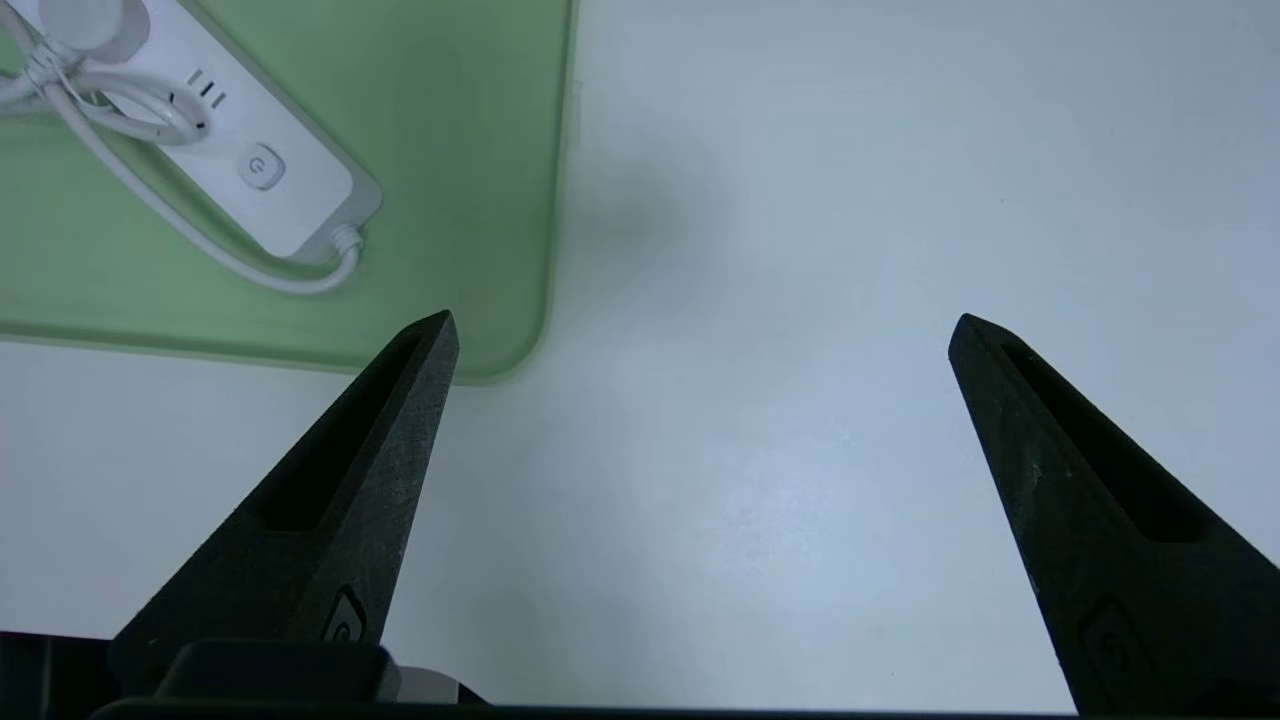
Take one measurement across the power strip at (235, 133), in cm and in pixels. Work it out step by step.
Real span ≈ 10.2 cm
Edge pixels: (144, 43), (333, 230)
Span in pixels = √((333 - 144)² + (230 - 43)²) = 266 px
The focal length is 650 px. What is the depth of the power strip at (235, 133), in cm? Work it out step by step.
Distance from the camera = focal length · real span / span in pixels = 650 · 10.2 / 266 = 24.9 cm
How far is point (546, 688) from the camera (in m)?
0.316
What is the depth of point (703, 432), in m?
0.306
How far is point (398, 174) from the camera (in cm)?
29.5
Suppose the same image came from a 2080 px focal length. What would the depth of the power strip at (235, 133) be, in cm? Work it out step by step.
Distance from the camera = focal length · real span / span in pixels = 2080 · 10.2 / 266 = 79.8 cm
